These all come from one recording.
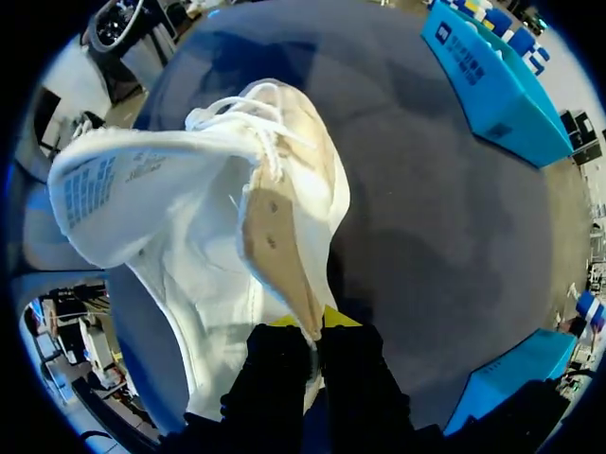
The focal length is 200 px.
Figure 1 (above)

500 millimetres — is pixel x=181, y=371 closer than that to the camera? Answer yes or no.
yes
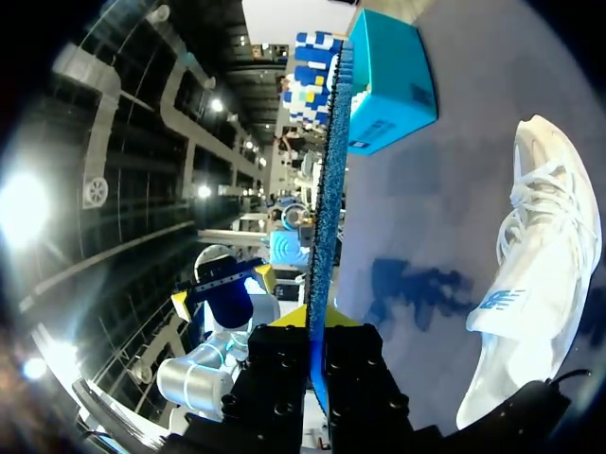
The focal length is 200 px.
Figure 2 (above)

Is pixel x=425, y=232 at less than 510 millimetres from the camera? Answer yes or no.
yes
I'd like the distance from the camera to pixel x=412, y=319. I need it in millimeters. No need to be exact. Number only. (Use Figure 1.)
204
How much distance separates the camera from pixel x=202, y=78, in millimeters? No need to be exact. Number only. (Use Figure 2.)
4381
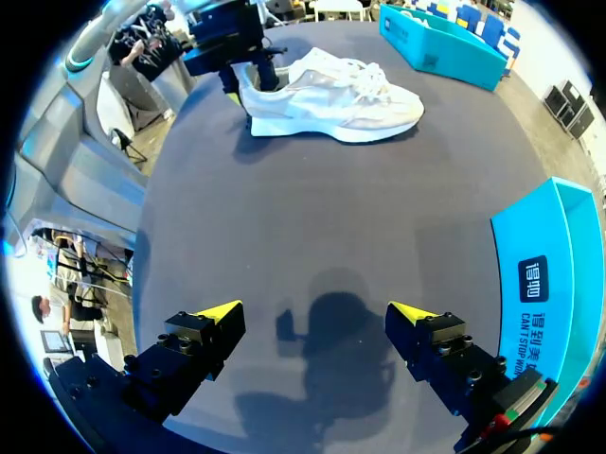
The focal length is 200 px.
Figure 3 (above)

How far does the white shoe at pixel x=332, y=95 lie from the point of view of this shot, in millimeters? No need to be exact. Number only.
205
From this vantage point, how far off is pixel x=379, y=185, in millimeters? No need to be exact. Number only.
255
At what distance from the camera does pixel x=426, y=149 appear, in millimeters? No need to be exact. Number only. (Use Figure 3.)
263
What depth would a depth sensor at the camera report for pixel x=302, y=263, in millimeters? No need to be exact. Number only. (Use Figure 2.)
3338
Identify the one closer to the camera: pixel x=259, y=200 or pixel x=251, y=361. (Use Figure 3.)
pixel x=251, y=361
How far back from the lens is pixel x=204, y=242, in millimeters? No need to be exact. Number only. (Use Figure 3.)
261
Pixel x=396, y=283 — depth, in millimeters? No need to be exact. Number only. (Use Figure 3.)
219
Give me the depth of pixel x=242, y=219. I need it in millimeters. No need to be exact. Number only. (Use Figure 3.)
263
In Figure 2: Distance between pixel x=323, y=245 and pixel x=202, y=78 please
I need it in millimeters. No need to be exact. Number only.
7776
